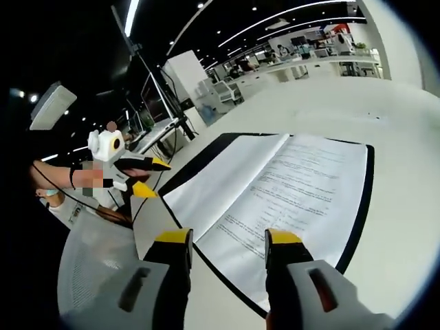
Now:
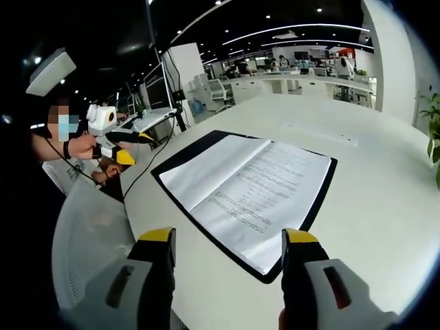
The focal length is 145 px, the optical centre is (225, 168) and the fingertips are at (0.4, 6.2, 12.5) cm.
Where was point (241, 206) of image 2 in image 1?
[259, 234]
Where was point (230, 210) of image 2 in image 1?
[245, 241]
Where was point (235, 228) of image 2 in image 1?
[252, 267]
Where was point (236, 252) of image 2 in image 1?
[256, 301]
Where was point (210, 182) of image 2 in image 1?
[219, 201]
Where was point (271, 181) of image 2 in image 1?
[297, 191]
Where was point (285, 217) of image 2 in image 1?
[323, 245]
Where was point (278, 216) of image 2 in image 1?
[311, 246]
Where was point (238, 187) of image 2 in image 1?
[253, 206]
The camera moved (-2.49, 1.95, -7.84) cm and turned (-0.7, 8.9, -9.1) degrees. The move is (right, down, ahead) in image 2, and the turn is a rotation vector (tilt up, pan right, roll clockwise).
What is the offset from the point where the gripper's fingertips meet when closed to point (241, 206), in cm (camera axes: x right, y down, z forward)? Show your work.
Match in image 1: (259, 234)
Lens distortion: too large to triangulate
Depth by eye: about 25.4 cm
Right of the camera: about 2.8 cm
Down from the camera: about 6.9 cm
Offset = (right, down, depth) - fingertips = (2.8, 6.9, 25.4) - (0.4, 6.2, 12.5) = (2.4, 0.7, 12.9) cm
Between the fingers? no
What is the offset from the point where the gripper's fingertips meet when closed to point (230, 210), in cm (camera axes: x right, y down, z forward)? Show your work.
Match in image 1: (245, 241)
Lens distortion: too large to triangulate
Depth by eye: about 25.4 cm
Right of the camera: about 0.9 cm
Down from the camera: about 7.6 cm
Offset = (right, down, depth) - fingertips = (0.9, 7.6, 25.4) - (0.4, 6.2, 12.5) = (0.5, 1.4, 12.9) cm
Between the fingers? no
